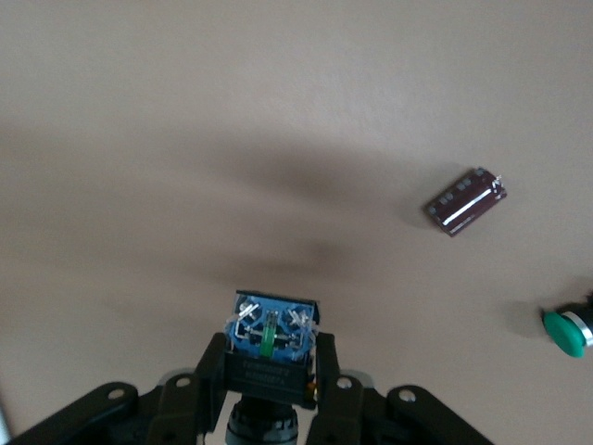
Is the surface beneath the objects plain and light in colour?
Yes, it is.
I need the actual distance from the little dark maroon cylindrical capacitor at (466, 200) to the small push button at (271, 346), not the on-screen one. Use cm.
20 centimeters.
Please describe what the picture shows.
A black robotic gripper holds a component with a clear blue housing above a plain beige surface, on which other small electronic parts are lying.
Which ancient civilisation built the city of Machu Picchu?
The Inca civilisation
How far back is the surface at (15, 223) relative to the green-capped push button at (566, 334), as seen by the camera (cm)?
4 centimeters.
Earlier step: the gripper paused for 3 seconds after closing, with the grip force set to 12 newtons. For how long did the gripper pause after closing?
The gripper paused for 3 seconds.
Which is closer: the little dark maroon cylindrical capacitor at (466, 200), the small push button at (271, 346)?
The small push button.
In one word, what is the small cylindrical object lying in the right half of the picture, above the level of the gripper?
Capacitor
